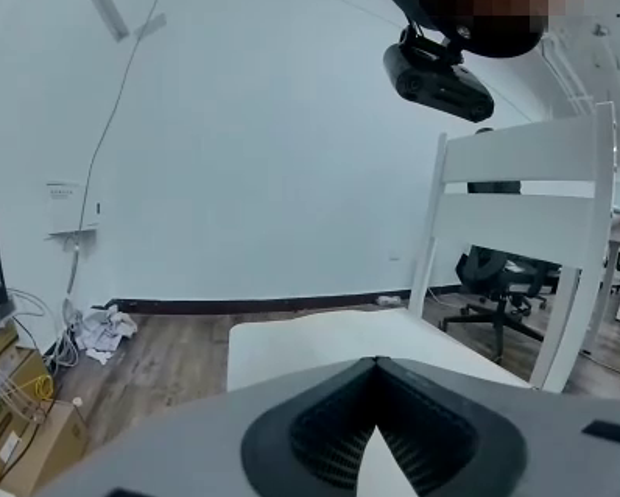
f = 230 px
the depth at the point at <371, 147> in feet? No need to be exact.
4
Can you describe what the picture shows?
A gripper's dark jaws are at the bottom of the frame, with a white chair ahead, a black office chair behind it, and cables, cardboard boxes and a crumpled pile near the wall on the left.
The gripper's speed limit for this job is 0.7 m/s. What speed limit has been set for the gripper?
0.7 m/s.
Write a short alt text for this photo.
Wide-angle view from a gripper facing a white seat in a room with pale walls and a wood-look floor.
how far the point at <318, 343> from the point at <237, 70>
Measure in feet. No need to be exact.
4
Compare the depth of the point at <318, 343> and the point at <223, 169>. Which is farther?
point at <223, 169>
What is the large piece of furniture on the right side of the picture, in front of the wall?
It is a white chair with a slatted back.
